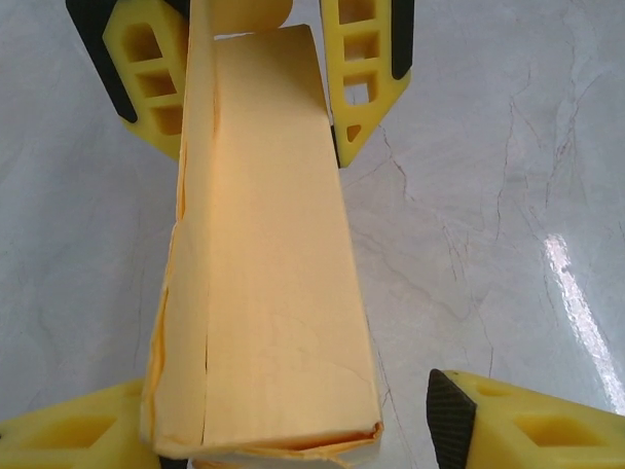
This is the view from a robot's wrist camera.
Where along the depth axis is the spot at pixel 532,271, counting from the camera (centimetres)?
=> From where the picture was taken, the spot at pixel 532,271 is about 19.8 cm away.
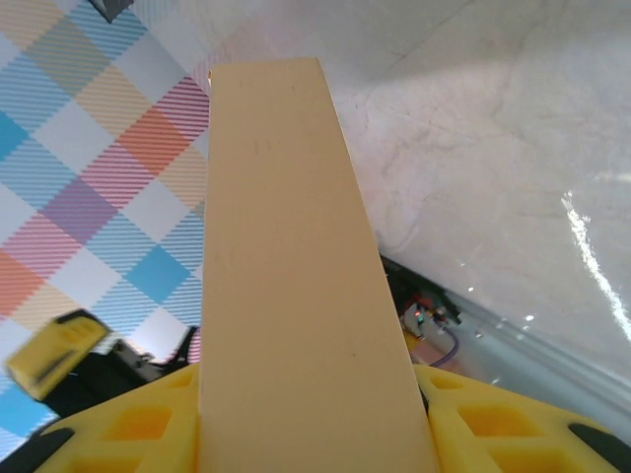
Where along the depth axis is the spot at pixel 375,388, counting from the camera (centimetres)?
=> From where the picture was taken, the spot at pixel 375,388 is about 7.0 cm away.
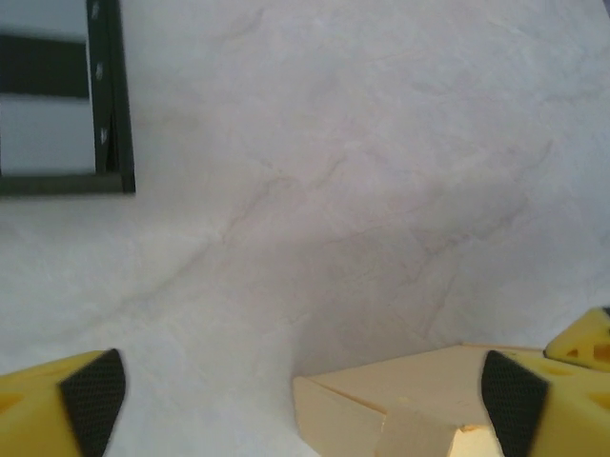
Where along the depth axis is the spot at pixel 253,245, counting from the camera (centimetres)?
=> From where the picture was taken, the spot at pixel 253,245 is about 26.1 cm away.
